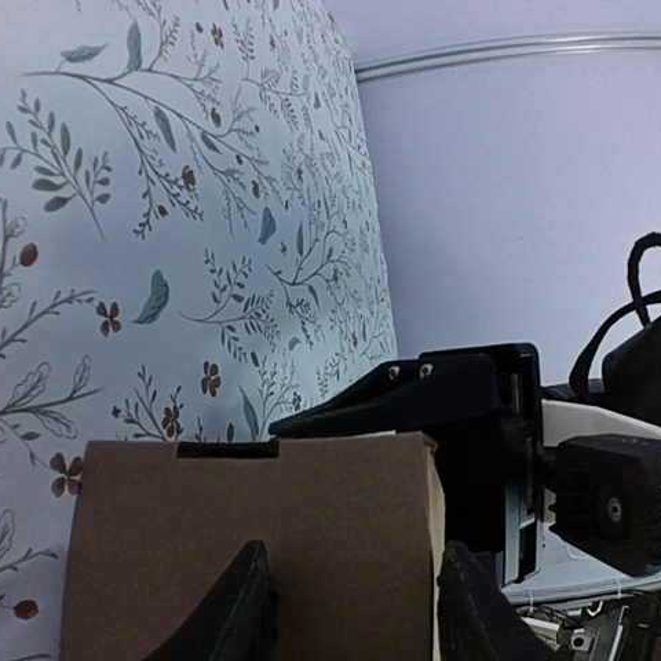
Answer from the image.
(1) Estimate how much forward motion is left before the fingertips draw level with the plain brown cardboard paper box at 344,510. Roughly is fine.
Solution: Along the tool axis, the plain brown cardboard paper box at 344,510 sits beyond the tool tip by 1 cm.
